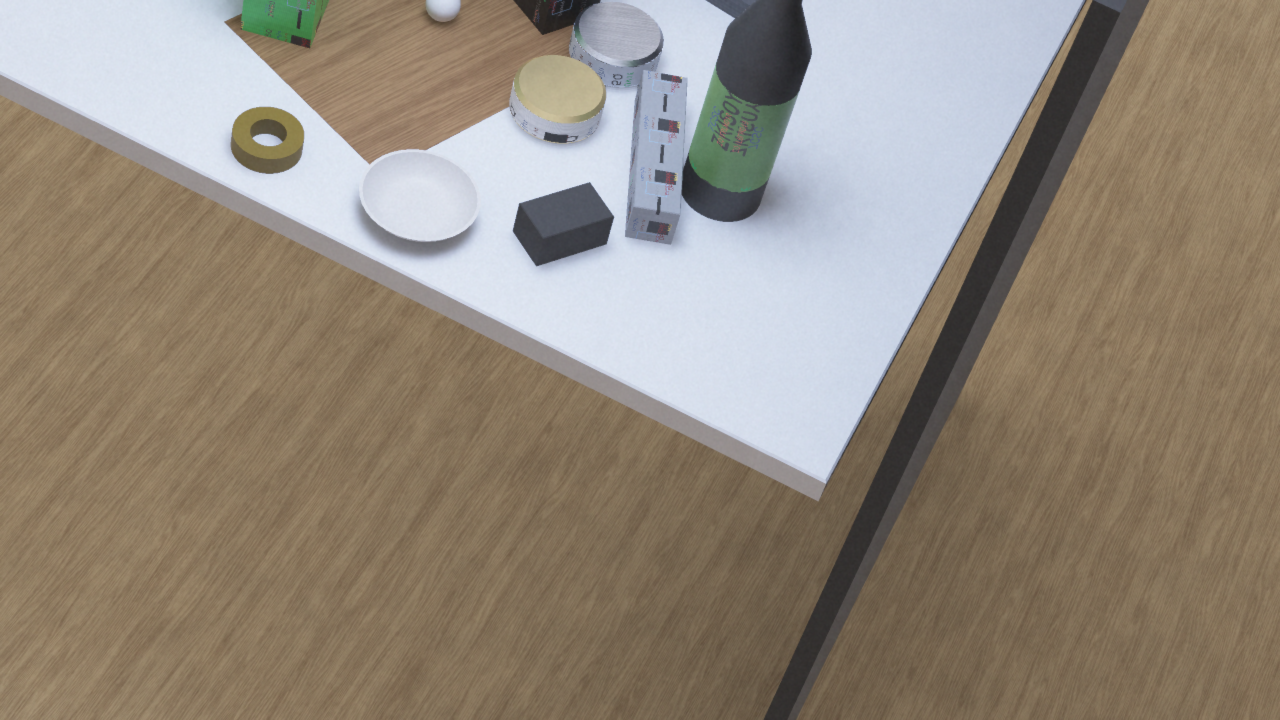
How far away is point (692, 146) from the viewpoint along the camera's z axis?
7.307ft

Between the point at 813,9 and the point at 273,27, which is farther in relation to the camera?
the point at 813,9

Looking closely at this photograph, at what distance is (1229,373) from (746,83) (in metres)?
1.607

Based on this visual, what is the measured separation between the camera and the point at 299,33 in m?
2.273

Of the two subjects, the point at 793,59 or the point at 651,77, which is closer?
the point at 793,59

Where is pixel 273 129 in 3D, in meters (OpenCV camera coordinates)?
(-0.321, -0.202, 2.206)

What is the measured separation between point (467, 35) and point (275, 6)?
187mm

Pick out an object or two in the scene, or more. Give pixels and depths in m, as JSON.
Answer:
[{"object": "can", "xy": [557, 99], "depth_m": 2.258}]

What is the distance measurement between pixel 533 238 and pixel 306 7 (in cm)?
30.7

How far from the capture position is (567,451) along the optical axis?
3.213m

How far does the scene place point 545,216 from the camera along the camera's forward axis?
2.163 metres

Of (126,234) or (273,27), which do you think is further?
(126,234)

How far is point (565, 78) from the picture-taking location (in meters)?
2.277

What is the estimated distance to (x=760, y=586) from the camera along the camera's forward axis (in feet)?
10.306

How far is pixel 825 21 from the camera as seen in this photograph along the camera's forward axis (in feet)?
8.030

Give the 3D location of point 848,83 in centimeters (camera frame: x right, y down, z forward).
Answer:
(19.9, -26.4, 239.9)

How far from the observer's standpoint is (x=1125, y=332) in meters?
3.539

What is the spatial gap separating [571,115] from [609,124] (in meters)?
0.062
